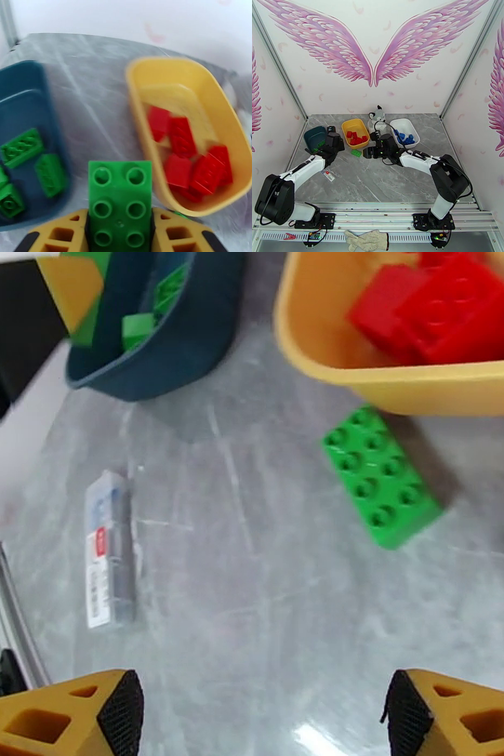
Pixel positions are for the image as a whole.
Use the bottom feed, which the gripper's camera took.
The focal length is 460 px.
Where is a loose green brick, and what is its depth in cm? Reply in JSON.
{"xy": [382, 476], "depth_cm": 19.8}
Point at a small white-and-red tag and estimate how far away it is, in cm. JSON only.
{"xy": [102, 545], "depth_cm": 32.8}
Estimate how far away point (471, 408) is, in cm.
17.4
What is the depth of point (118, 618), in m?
0.300
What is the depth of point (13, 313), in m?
0.145
